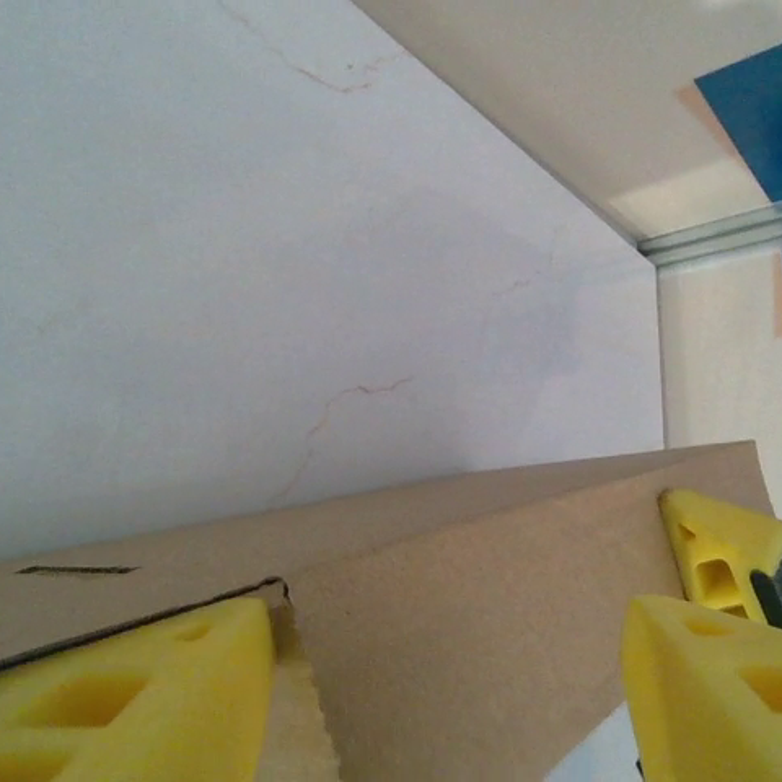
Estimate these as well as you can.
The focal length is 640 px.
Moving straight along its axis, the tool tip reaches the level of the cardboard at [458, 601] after 2.3cm.
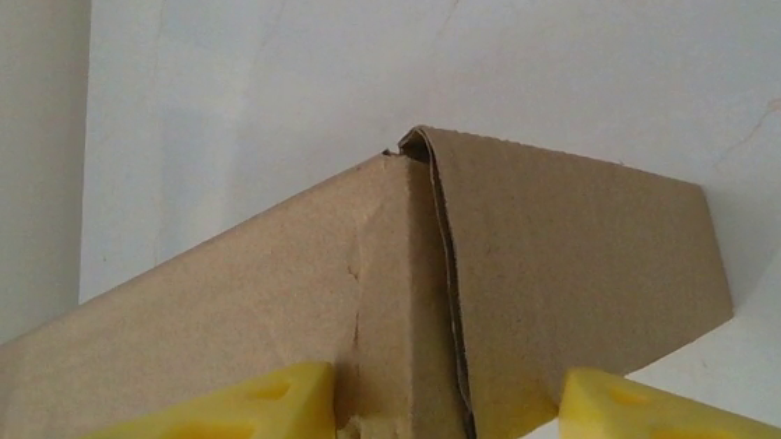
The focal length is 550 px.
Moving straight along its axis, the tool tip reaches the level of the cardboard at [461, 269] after 0.8cm.
